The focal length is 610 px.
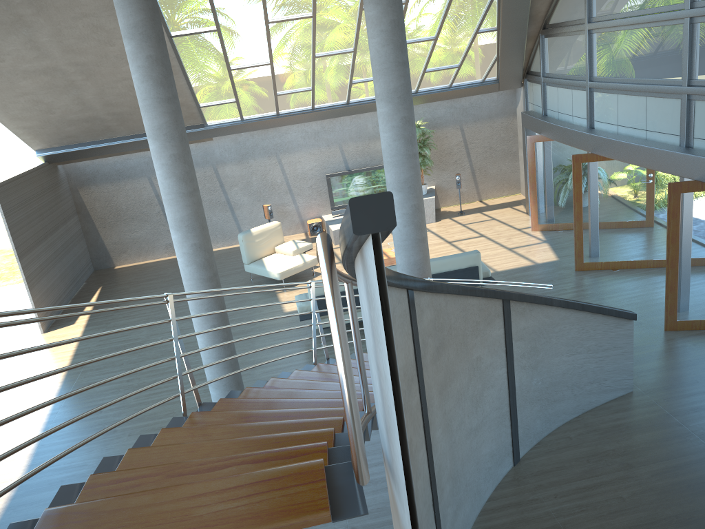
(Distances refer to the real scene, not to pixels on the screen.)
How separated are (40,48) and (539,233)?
953 cm

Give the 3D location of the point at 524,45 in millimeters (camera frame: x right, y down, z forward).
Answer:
(3402, -4326, 12044)

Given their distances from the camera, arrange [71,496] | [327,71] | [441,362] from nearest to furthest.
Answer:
[71,496] → [441,362] → [327,71]

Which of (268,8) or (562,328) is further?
(268,8)

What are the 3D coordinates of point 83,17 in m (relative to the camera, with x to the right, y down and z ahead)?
(-3.85, -3.54, 8.75)

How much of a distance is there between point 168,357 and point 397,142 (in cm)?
529

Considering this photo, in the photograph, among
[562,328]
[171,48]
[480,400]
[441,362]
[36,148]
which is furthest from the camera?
[36,148]

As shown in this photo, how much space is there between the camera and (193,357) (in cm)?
925

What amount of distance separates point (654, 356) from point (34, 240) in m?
10.6

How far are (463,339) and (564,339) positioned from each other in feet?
5.97

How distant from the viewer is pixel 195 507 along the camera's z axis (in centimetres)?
197

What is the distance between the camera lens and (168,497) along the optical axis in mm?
2044

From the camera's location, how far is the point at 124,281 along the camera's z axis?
13.5m

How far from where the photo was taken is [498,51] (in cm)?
1219

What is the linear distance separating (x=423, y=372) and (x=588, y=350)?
9.93 ft

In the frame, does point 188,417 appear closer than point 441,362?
Yes

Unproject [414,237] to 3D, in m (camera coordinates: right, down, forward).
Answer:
(0.67, -0.29, 6.59)

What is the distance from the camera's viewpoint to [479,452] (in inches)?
209

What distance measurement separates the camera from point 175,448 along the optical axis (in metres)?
2.76

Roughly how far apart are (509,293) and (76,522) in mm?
4106

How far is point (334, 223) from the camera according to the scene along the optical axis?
46.6 ft

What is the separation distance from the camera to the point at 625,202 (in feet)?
32.0
